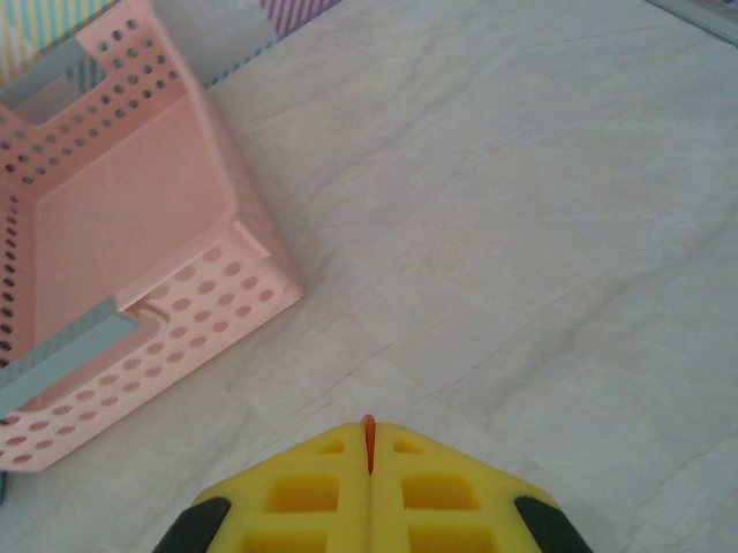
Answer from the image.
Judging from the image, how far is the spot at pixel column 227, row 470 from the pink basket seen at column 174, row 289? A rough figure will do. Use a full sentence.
A straight line from the spot at pixel column 227, row 470 to the pink basket seen at column 174, row 289 would be 4 inches long.
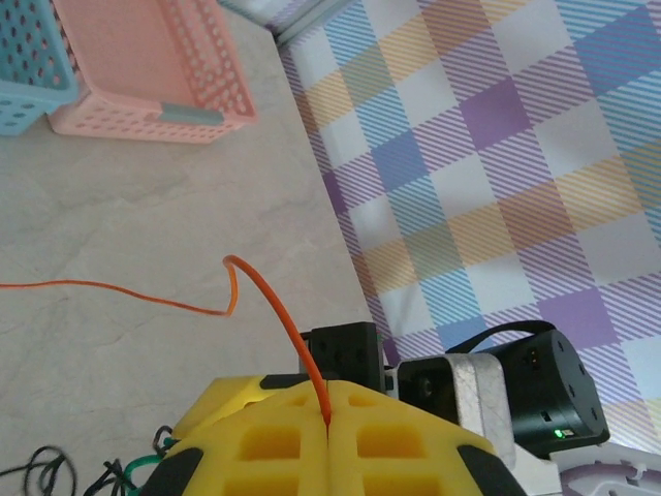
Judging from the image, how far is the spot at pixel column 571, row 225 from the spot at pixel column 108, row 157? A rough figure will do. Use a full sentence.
A straight line from the spot at pixel column 571, row 225 to the spot at pixel column 108, row 157 would be 25 inches long.
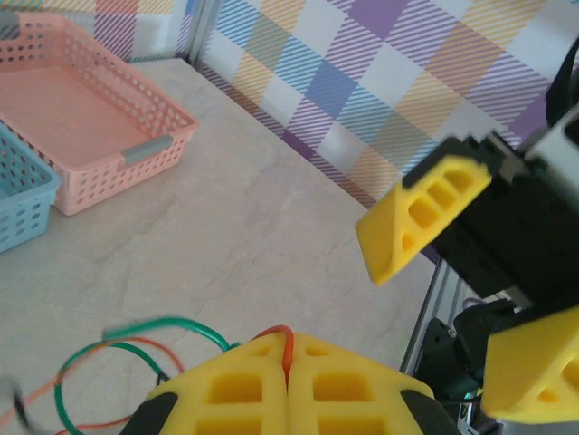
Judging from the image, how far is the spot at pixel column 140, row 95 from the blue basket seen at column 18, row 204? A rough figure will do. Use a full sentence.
A straight line from the spot at pixel column 140, row 95 to the blue basket seen at column 18, row 204 would be 11 inches long.
